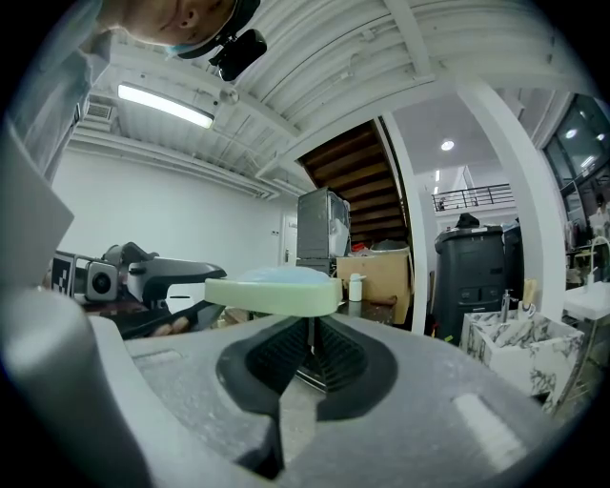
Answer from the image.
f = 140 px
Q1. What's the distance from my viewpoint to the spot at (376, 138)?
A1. The distance from the camera to the spot at (376, 138) is 5.4 feet.

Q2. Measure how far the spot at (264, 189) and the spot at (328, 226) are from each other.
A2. From the spot at (264, 189) to the spot at (328, 226) it is 6.3 feet.

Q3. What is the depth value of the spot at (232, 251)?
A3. The estimated depth of the spot at (232, 251) from the camera is 8.7 feet.

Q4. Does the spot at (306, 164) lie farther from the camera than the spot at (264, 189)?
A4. no

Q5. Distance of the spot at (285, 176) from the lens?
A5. The camera is separated from the spot at (285, 176) by 9.2 feet.

